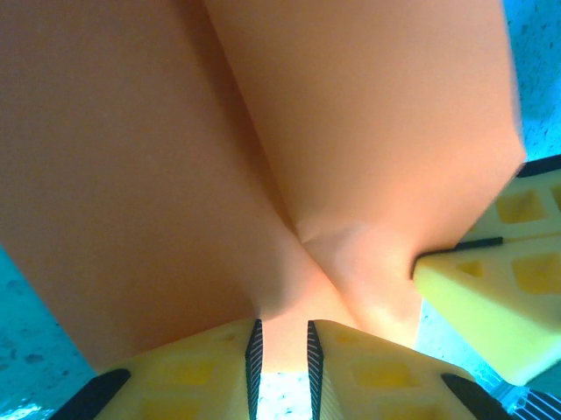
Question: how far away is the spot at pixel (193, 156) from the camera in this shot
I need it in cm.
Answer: 6.4cm

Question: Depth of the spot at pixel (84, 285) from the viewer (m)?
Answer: 0.061m

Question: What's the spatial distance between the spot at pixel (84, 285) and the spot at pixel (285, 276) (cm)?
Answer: 4.9cm

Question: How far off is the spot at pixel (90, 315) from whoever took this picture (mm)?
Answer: 64mm

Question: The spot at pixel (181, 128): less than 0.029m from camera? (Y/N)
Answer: N

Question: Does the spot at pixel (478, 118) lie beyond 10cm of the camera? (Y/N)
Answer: N

